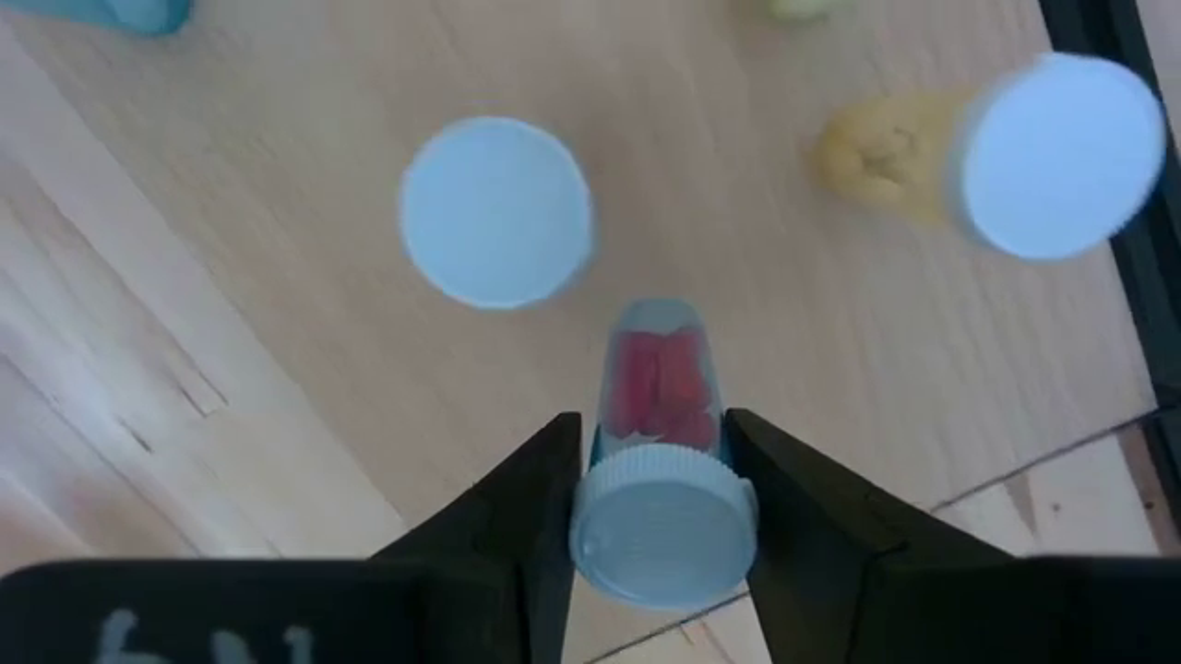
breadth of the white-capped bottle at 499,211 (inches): 1.1
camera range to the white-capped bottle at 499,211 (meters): 0.082
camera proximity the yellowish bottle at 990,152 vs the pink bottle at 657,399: yellowish bottle
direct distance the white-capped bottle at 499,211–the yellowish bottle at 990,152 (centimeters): 6.6
